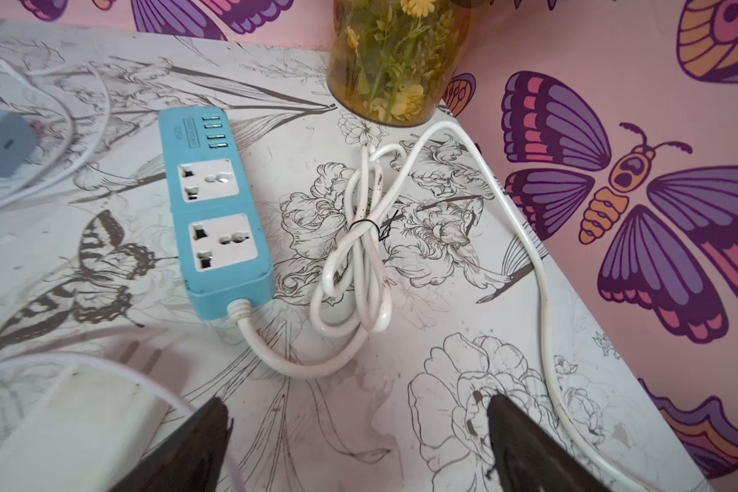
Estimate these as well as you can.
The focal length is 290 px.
Q: If I wanted my jaws lined up with the blue power strip at (217,212), how far would I slide sideways in centimetres?
A: left: 9.1 centimetres
Q: what correction lines the end effector up with the charger at (66,433)? horizontal and vertical
Use centimetres.
A: left: 12.4 centimetres; down: 3.2 centimetres
Q: Please estimate how far the charger at (66,433) lies ahead of the gripper tips along its pointing axis. Use centimetres.
A: 1.3 centimetres
Q: Please tell me if, in the camera image, the end effector must shift up or down to be aimed at the blue power strip at (217,212).
A: up
